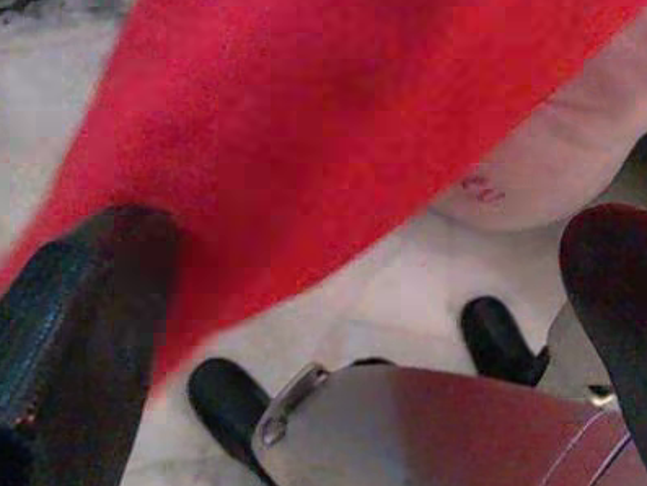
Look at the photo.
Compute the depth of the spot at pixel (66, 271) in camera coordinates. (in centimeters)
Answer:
7.1
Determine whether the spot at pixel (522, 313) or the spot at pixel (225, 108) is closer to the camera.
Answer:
spot at pixel (225, 108)
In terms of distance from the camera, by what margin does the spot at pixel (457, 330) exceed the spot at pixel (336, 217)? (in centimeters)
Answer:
64.8
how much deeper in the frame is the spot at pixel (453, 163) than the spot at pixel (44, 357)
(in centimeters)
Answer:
4.0
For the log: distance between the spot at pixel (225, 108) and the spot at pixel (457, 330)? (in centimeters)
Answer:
68.2
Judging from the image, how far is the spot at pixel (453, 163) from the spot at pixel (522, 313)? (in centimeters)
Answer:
70.6
